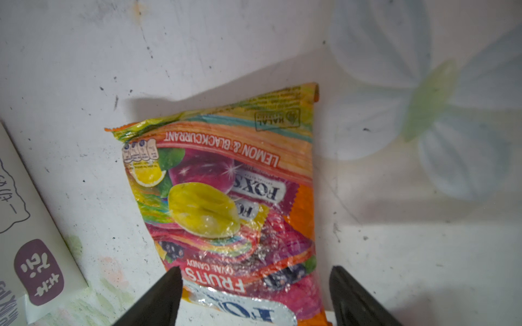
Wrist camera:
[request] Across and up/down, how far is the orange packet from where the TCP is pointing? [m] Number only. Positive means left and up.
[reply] 0.015, 0.032
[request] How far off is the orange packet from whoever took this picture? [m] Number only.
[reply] 0.098
